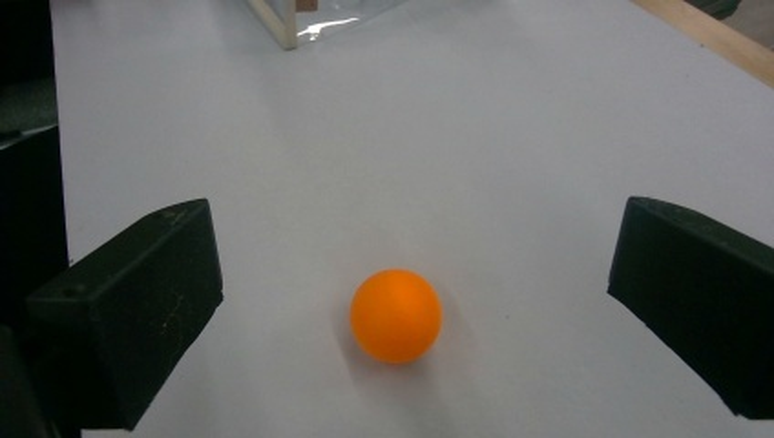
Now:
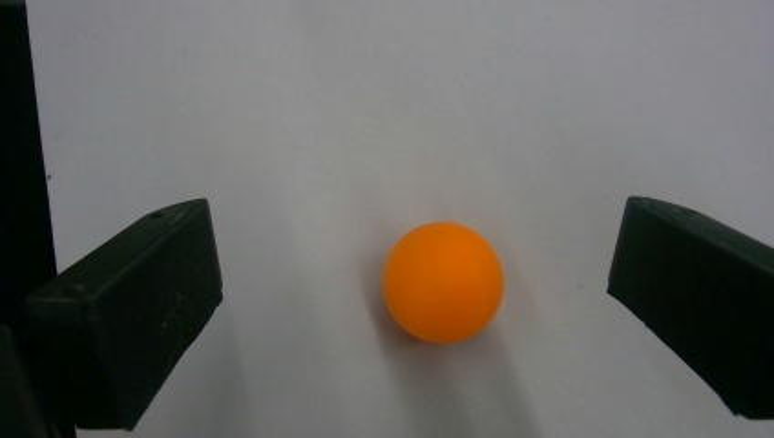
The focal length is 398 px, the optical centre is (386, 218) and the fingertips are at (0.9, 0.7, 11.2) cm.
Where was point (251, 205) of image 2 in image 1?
[238, 269]
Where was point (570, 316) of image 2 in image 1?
[502, 341]
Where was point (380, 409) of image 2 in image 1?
[351, 428]
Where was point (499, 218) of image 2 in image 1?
[440, 268]
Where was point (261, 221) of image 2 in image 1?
[247, 282]
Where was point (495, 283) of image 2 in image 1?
[437, 313]
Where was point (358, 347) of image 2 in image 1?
[331, 377]
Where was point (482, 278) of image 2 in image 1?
[424, 304]
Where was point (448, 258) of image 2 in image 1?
[397, 290]
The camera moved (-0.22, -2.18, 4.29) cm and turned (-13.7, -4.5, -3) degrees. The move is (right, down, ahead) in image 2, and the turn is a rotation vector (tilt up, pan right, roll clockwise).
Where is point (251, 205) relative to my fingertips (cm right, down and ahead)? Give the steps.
In image 1: (238, 269)
Lens distortion: small
With the camera's turn undone = (238, 269) rotated by (13.7, 4.5, 3) degrees = (273, 166)
Parallax in y = 166 - 205 = -39 px
Pixels from centre = 166 - 218 = -52 px
Depth = (focal length * move down - pixels from centre * move ahead) / parallax = (398 * (-2.18) - (-52) * 4.29) / (-39) = (-867.64 - (-223.08)) / (-39) = -644.56 / (-39) = 16.5 cm
Right of the camera = (x - centre x) * depth / focal length = (251 - 386) * 16.5 / 398 = -5.6 cm
Down from the camera = (y - centre y) * depth / focal length = (205 - 218) * 16.5 / 398 = -0.5 cm
Offset = (right, down, depth) - fingertips = (-5.6, -0.5, 16.5) - (0.9, 0.7, 11.2) = (-6.5, -1.2, 5.3) cm
Would the fingertips close on that exact spot? no
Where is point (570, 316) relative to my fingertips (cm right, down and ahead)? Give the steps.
In image 1: (502, 341)
Lens distortion: small
With the camera's turn undone = (502, 341) rotated by (13.7, 4.5, 3) degrees = (527, 250)
Parallax in y = 250 - 316 = -66 px
Pixels from centre = 250 - 218 = 32 px
Depth = (focal length * move down - pixels from centre * move ahead) / parallax = (398 * (-2.18) - 32 * 4.29) / (-66) = (-867.64 - 137.28) / (-66) = -1004.92 / (-66) = 15.2 cm
Right of the camera = (x - centre x) * depth / focal length = (570 - 386) * 15.2 / 398 = 7.0 cm
Down from the camera = (y - centre y) * depth / focal length = (316 - 218) * 15.2 / 398 = 3.7 cm
Offset = (right, down, depth) - fingertips = (7.0, 3.7, 15.2) - (0.9, 0.7, 11.2) = (6.1, 3.0, 4.0) cm
Would the fingertips close on that exact spot? no
